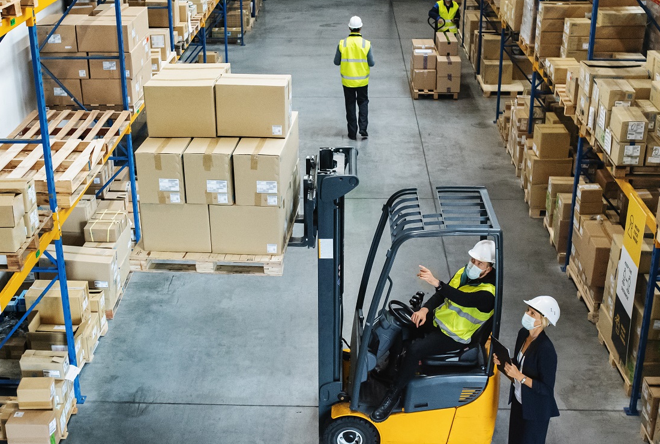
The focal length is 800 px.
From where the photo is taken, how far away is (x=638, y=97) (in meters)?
7.65

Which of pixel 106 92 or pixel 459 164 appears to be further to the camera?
pixel 459 164

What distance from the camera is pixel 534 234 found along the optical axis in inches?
403

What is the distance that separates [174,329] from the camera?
323 inches

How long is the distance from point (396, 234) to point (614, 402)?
306 centimetres

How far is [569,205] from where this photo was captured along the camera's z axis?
9.44 m

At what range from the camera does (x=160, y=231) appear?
19.4ft

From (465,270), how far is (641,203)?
6.26 ft

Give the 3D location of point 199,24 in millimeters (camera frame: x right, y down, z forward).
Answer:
(-2212, -3336, 13592)

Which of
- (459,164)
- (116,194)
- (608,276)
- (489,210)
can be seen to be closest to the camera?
(489,210)

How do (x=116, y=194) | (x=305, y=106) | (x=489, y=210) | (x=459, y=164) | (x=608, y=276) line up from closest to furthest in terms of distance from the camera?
1. (x=489, y=210)
2. (x=608, y=276)
3. (x=116, y=194)
4. (x=459, y=164)
5. (x=305, y=106)

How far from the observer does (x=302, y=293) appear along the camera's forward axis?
29.0ft

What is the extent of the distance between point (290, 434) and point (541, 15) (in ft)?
21.6

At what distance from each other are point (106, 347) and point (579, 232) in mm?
5120

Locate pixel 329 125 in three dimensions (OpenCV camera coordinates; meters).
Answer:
(-0.01, -1.68, 13.99)

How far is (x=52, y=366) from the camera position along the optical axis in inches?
263

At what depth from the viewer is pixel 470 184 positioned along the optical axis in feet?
39.0

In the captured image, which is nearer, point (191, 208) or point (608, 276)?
point (191, 208)

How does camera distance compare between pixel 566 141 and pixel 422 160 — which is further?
pixel 422 160

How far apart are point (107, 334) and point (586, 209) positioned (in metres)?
5.27

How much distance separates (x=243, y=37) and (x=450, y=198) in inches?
553

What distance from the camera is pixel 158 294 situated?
8.88 metres

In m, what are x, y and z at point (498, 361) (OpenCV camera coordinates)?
(1.28, 1.06, 6.14)
